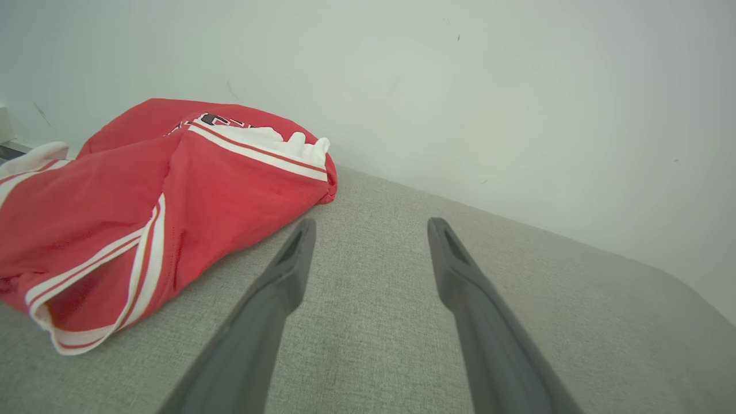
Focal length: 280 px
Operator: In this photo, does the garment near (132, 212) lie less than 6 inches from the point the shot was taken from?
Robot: no
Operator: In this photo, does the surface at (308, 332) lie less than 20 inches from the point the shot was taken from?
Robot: yes
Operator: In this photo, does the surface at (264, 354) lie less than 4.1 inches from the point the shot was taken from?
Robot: yes
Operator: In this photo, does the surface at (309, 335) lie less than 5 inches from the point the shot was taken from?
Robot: no
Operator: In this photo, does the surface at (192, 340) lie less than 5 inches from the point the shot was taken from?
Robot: no
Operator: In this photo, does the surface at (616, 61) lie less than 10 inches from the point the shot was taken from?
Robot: no
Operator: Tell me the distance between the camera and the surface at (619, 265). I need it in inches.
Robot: 19.0
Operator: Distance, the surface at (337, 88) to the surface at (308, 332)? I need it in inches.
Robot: 19.6
